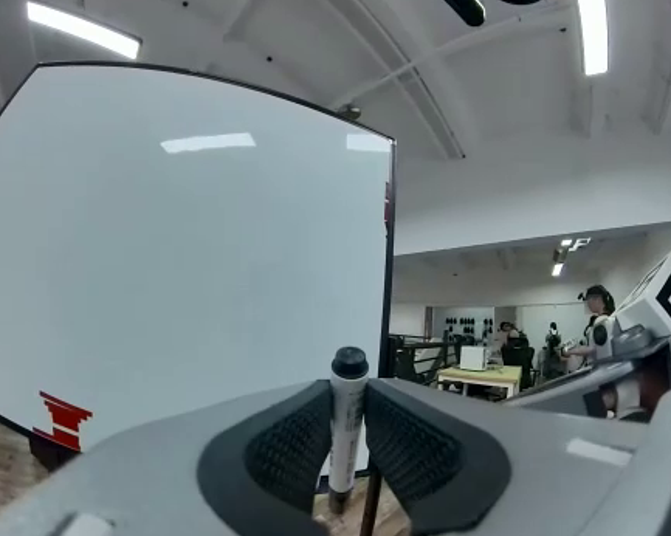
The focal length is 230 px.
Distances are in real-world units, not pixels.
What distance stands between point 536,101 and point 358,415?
3279mm

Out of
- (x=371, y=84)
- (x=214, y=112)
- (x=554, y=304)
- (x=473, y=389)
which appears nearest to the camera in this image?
(x=214, y=112)

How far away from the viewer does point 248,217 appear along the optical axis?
45.4 centimetres

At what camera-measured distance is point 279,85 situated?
2.357 meters

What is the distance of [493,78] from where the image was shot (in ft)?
5.455

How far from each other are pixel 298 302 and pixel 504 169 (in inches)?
121.10

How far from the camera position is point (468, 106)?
6.773 ft

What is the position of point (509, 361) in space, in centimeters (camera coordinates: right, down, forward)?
(262.2, 143.5, 288.8)

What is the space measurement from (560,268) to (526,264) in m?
0.754

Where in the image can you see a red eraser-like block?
(62, 422)

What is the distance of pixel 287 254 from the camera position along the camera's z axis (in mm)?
471

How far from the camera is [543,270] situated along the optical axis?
400.5 centimetres

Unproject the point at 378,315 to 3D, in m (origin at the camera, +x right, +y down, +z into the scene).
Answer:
(0.099, 0.109, 0.523)

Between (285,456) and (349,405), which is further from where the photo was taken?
(349,405)

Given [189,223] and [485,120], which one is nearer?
[189,223]

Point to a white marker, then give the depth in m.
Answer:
[344,422], 0.103 m

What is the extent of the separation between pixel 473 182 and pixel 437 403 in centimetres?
325.9

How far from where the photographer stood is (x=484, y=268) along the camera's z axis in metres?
4.759

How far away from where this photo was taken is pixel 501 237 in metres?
2.251
